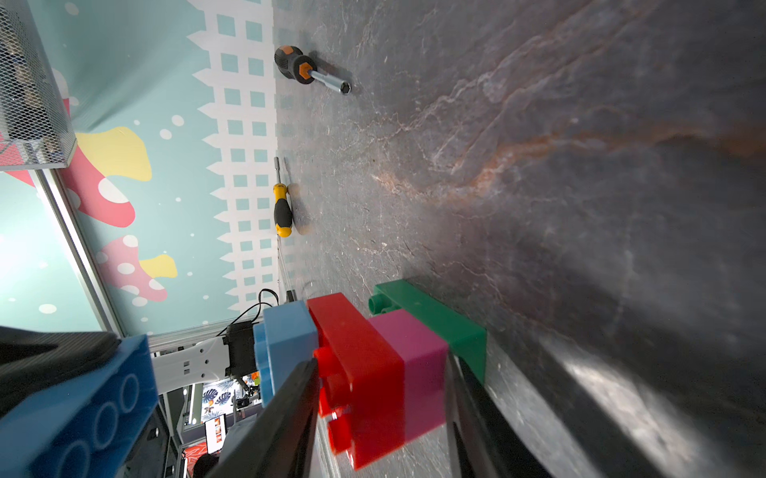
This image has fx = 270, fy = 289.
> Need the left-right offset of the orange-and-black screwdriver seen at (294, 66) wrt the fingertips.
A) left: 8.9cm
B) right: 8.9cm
A)
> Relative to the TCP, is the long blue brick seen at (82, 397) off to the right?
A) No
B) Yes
A)
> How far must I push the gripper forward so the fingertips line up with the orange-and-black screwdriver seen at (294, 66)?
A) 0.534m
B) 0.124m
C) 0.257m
C)
